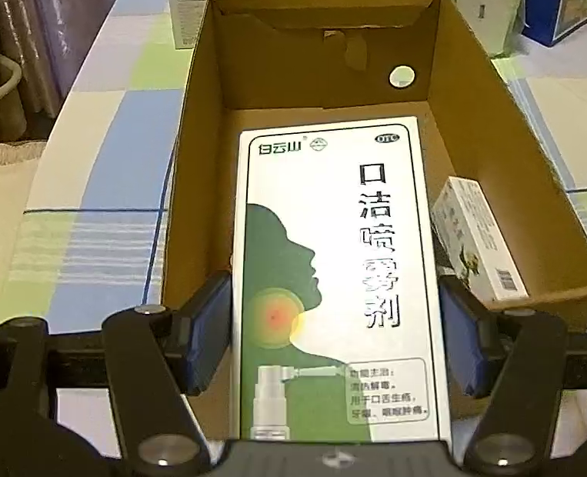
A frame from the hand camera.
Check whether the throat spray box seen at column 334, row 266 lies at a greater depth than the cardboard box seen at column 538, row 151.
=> No.
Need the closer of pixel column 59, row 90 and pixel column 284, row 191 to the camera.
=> Pixel column 284, row 191.
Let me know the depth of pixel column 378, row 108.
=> 54.8 cm.
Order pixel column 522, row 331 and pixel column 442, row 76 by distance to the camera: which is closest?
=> Pixel column 522, row 331.
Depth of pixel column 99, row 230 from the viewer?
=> 45.6 cm.
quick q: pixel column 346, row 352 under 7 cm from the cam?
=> No.
